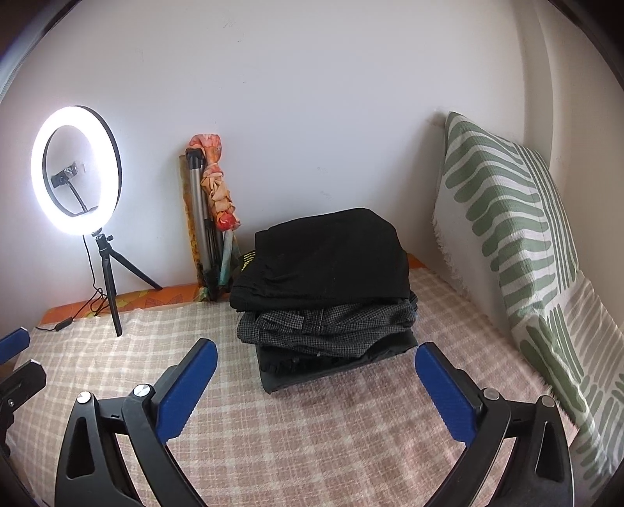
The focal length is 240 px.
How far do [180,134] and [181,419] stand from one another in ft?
1.542

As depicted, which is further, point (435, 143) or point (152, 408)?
point (435, 143)

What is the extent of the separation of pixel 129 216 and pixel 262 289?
0.379 metres

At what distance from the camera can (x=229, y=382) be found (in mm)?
309

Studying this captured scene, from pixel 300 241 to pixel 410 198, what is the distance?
14.39 inches

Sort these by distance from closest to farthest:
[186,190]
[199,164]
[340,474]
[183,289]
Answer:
[340,474]
[199,164]
[186,190]
[183,289]

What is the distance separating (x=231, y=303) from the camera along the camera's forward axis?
282 millimetres

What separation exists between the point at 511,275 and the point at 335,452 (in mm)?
465

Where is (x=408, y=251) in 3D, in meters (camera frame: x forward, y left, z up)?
(0.660, -0.274, 0.052)

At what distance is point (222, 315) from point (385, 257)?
316mm

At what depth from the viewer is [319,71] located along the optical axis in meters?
0.356

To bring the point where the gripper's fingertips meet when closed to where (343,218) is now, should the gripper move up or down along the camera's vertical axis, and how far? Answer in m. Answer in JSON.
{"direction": "up", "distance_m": 0.122}

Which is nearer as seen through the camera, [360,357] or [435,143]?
[360,357]

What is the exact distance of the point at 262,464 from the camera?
0.209 metres

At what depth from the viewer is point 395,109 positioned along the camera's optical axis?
1.429 feet

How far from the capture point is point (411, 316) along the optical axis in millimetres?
284

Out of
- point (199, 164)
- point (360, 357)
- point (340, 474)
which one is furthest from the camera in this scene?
point (199, 164)

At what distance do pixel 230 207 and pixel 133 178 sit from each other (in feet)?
0.769

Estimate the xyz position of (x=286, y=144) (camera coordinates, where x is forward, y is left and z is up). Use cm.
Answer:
(42.8, 5.5, 24.6)

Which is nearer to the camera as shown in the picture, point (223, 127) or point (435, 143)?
point (223, 127)

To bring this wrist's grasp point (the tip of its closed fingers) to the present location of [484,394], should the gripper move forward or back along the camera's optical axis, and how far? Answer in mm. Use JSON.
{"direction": "back", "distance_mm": 70}

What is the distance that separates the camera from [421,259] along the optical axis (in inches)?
26.81

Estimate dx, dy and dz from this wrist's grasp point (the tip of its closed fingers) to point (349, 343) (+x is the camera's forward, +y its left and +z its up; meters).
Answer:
(0.143, -0.040, -0.051)

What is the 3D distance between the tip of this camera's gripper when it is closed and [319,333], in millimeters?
158

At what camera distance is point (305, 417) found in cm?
27.0

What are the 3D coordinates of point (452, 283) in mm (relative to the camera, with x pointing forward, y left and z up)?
(516, -339, -35)

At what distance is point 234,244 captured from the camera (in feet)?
1.479
